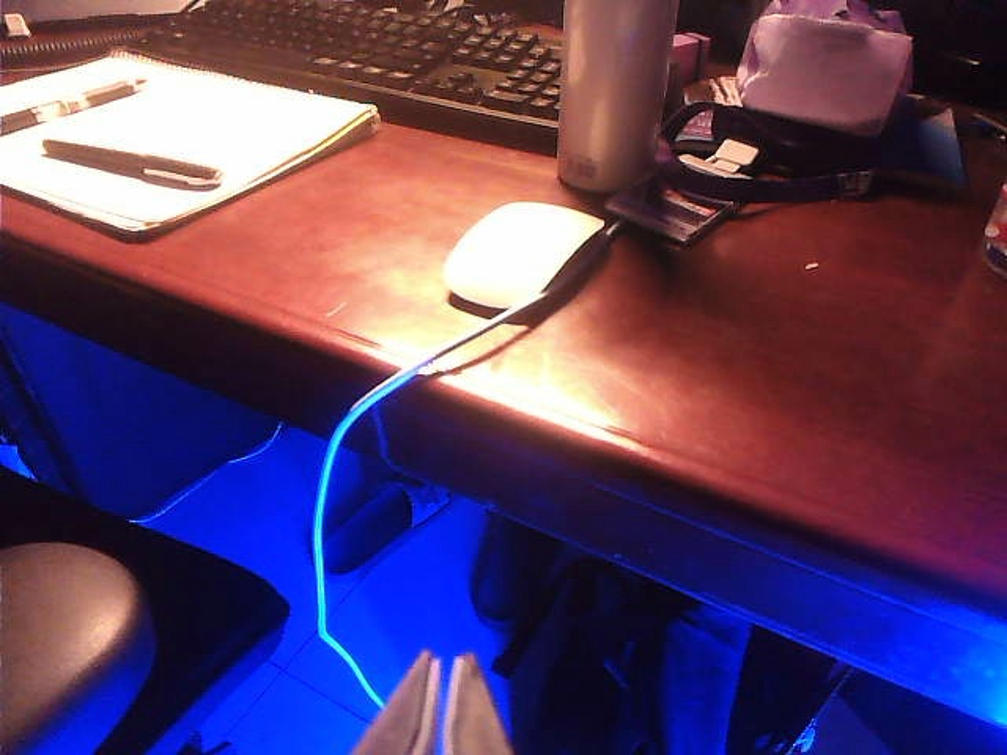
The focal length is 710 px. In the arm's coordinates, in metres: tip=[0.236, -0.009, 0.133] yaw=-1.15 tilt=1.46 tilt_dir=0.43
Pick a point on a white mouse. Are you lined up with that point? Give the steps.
White mouse: pixel (523, 254)
Where the gripper would land if it went straight down: below the image
Offset right in the image ≈ 0.006 m
Offset up in the image ≈ 0.291 m
Image right, in the arm's axes = (cos(yaw), sin(yaw)) = (cos(-1.15), sin(-1.15)) = (0.408, -0.913)
Image up, in the arm's axes = (-sin(yaw), cos(yaw)) = (0.913, 0.408)
Move = offset right × image right + offset up × image up = 0.006 × (0.408, -0.913) + 0.291 × (0.913, 0.408) = (0.268, 0.113) m
Target = tip + move = (0.236, -0.009) + (0.268, 0.113) = (0.504, 0.104) m
Length of the move = √(0.268² + 0.113²) = 0.291 m
Lined up (within 0.02 m)? 0.291 ≥ 0.02, so no
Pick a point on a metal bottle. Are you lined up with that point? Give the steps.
Metal bottle: pixel (617, 87)
Where the gripper would land if it went straight down: below the image
Offset right in the image ≈ 0.061 m
Offset up in the image ≈ 0.391 m
Image right, in the arm's axes = (cos(yaw), sin(yaw)) = (cos(-1.15), sin(-1.15)) = (0.408, -0.913)
Image up, in the arm's axes = (-sin(yaw), cos(yaw)) = (0.913, 0.408)
Move = offset right × image right + offset up × image up = 0.061 × (0.408, -0.913) + 0.391 × (0.913, 0.408) = (0.382, 0.104) m
Target = tip + move = (0.236, -0.009) + (0.382, 0.104) = (0.618, 0.095) m
Length of the move = √(0.382² + 0.104²) = 0.396 m
Lined up (within 0.02 m)? 0.396 ≥ 0.02, so no
